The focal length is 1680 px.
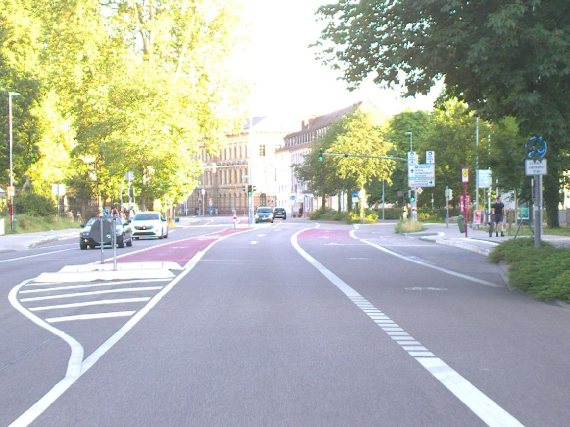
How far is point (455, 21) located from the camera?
103 feet

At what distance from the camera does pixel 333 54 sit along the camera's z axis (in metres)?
30.9

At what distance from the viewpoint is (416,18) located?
33467 mm

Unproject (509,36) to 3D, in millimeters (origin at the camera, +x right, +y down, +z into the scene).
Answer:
(4032, -3150, 30225)

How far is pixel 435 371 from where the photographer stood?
1558cm

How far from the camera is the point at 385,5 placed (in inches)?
1192

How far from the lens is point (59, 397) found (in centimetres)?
1315

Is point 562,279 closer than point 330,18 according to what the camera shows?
Yes

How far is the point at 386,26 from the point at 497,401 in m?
18.0

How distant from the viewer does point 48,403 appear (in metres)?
12.7

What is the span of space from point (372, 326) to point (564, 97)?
34.4 feet

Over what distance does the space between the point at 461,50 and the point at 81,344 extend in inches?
639

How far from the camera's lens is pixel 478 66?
3358 cm

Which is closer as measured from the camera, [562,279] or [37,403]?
[37,403]

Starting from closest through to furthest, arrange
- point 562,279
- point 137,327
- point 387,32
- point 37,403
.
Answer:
point 37,403
point 137,327
point 562,279
point 387,32

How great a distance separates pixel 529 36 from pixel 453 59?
162 centimetres

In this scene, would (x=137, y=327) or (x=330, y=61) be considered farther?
(x=330, y=61)

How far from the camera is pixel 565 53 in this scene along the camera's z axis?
2849 cm

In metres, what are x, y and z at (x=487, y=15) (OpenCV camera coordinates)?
(3.66, -3.56, 30.42)

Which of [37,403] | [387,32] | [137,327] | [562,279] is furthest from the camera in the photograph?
[387,32]

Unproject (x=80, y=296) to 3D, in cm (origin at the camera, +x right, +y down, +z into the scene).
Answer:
(-339, 136, 2785)

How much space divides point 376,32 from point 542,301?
6217mm

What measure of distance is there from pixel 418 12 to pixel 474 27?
3.25m
